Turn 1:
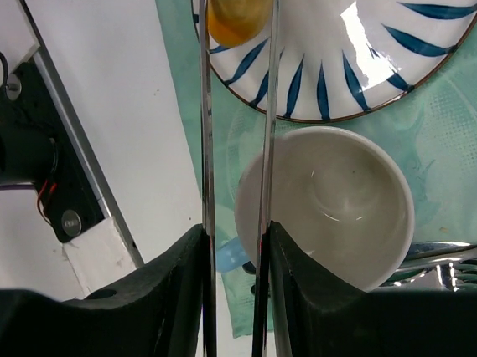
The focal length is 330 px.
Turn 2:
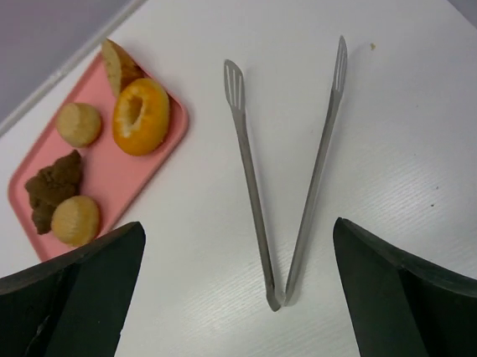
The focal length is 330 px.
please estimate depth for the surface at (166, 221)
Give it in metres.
0.409 meters.
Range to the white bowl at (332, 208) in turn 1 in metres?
0.224 meters.
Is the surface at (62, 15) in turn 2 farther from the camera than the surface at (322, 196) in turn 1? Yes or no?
Yes.
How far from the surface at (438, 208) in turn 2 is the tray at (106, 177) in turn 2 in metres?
0.402 meters.
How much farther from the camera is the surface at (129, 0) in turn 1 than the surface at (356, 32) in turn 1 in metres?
0.089 meters.
